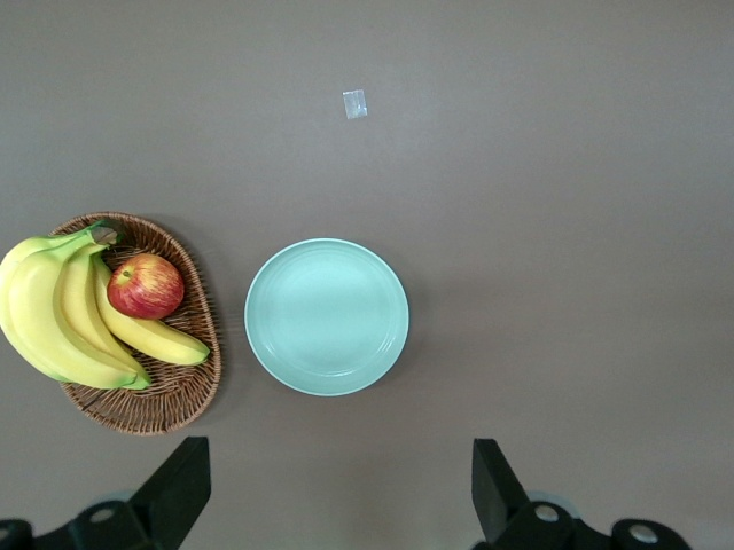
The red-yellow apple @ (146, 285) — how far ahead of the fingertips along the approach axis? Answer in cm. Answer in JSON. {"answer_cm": 31.6}
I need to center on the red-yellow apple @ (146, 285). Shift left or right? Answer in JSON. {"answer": "left"}
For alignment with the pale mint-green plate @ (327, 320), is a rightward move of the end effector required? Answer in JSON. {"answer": false}
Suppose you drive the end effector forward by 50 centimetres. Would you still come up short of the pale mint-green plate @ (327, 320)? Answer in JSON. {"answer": false}
